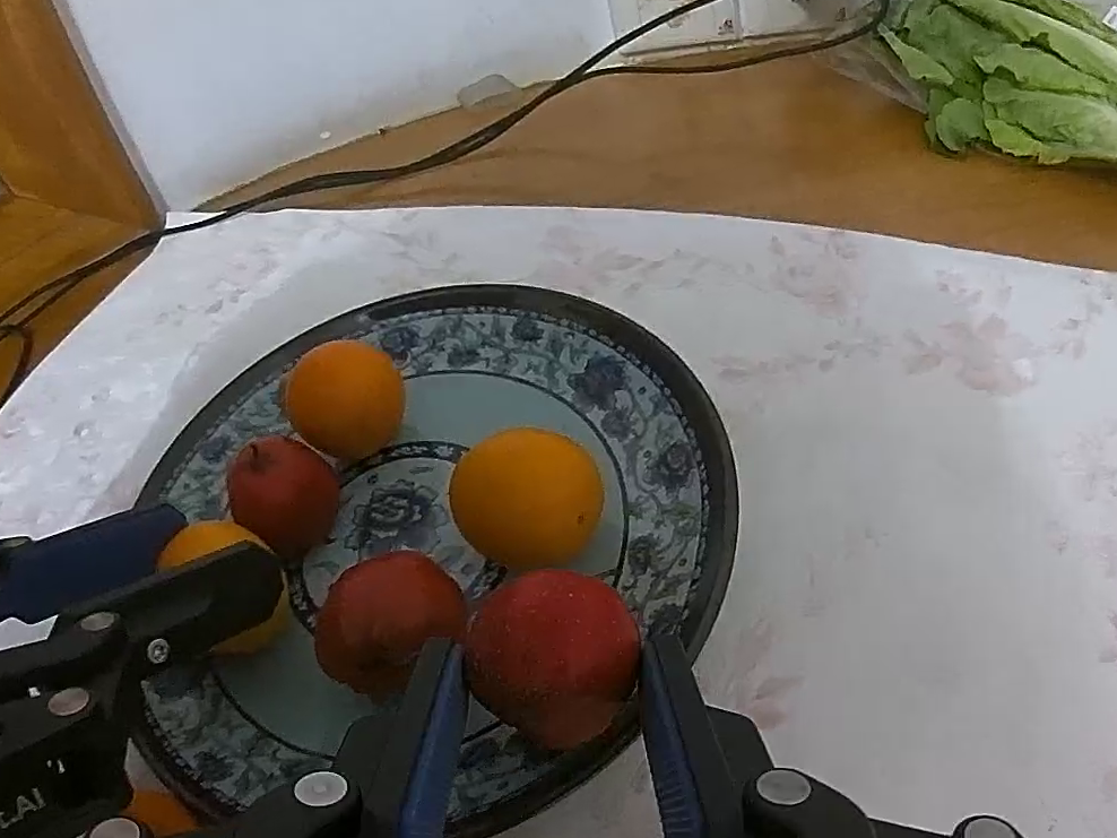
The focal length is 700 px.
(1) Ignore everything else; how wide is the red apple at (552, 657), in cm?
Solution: I'd put it at 3.0 cm.
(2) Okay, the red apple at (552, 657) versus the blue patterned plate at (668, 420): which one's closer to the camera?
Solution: The red apple sits closer.
